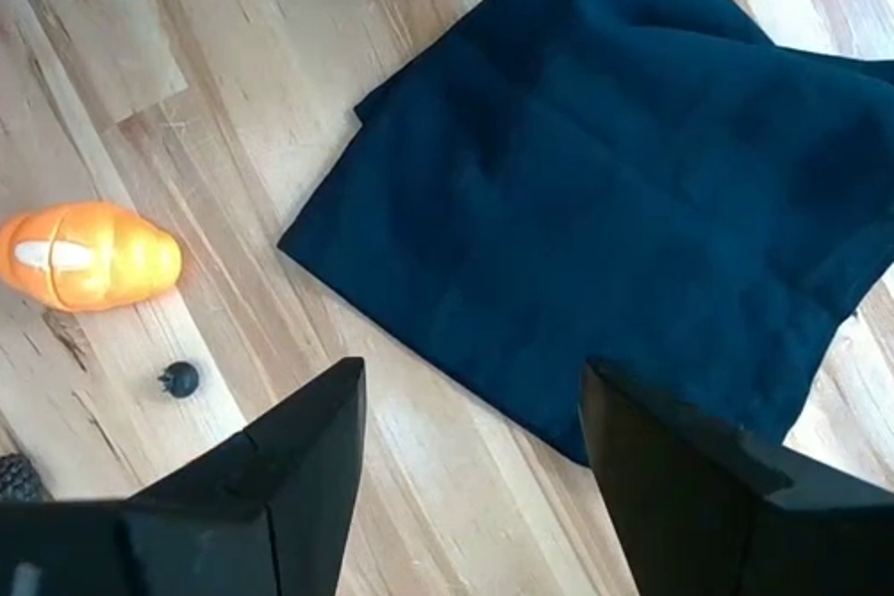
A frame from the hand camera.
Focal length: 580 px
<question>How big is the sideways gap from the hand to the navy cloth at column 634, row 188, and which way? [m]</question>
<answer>Right 0.078 m.</answer>
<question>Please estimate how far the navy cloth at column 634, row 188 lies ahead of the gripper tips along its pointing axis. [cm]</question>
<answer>Roughly 14.9 cm.</answer>
